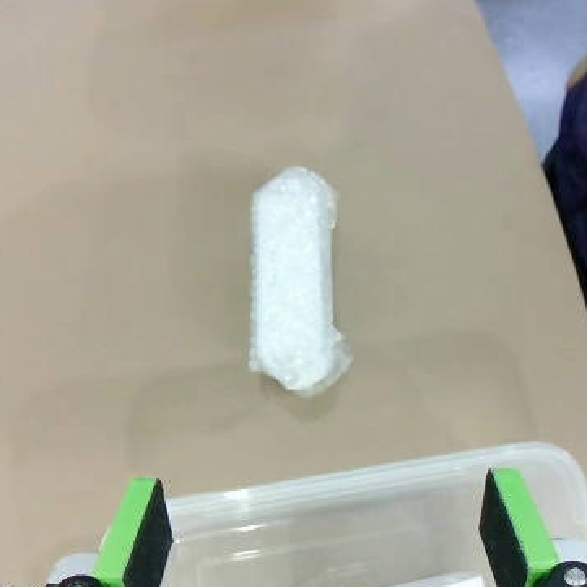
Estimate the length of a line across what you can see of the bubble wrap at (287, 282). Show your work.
Real size ≈ 5.8 cm
Opposite edges: (252, 282), (332, 282)
Size in pixels = 332 - 252 = 80 px
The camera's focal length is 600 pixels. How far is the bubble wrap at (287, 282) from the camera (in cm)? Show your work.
Distance = focal length · real size / size in pixels = 600 · 5.8 / 80 = 43.5 cm
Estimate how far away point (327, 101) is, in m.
0.573
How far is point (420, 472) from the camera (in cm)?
36.9
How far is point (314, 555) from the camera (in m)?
0.448
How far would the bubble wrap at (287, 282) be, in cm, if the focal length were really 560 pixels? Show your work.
Distance = focal length · real size / size in pixels = 560 · 5.8 / 80 = 40.6 cm
